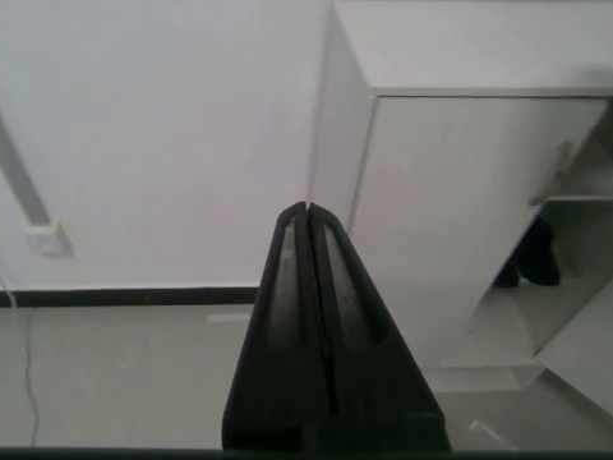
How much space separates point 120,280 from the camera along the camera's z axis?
1.02m

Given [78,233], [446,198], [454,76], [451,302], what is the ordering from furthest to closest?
[78,233]
[451,302]
[446,198]
[454,76]

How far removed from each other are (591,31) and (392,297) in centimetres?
44.0

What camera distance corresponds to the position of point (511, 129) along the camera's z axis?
0.47 m

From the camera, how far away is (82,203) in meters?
0.84

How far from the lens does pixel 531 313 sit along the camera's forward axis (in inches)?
38.64

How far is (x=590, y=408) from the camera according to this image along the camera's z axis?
3.478 ft

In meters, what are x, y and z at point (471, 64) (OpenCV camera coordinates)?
(0.175, -0.176, 0.462)

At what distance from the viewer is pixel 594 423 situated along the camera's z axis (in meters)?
1.04

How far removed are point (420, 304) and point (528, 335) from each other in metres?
0.43

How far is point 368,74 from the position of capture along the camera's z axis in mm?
440

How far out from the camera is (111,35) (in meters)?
0.62

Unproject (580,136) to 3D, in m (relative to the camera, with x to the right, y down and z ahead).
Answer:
(0.305, -0.105, 0.494)

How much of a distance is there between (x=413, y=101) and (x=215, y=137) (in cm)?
43.2

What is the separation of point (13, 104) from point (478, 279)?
81.9 cm

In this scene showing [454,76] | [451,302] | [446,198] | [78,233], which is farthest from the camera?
[78,233]

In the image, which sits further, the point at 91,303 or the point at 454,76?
the point at 91,303

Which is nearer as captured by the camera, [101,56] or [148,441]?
[101,56]

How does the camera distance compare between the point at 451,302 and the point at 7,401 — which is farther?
the point at 7,401

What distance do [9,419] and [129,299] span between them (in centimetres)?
36.6

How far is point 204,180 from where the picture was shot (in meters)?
0.83

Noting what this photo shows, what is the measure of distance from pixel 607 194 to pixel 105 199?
2.899 ft

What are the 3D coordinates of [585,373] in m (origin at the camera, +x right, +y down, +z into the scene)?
(0.555, 0.288, 0.876)
